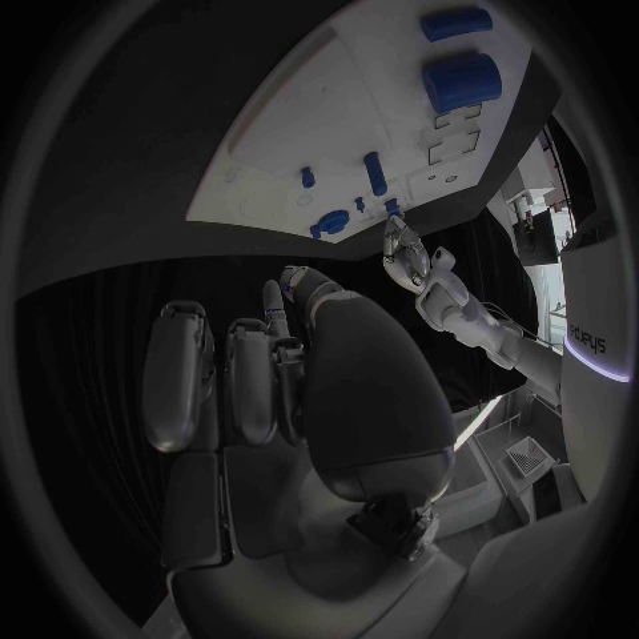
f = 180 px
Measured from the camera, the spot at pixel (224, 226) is 23.4 centimetres away.
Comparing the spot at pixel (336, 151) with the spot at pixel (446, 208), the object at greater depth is the spot at pixel (446, 208).
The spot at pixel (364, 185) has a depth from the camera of 23.1 centimetres.
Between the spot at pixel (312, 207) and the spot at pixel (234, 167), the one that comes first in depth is the spot at pixel (234, 167).
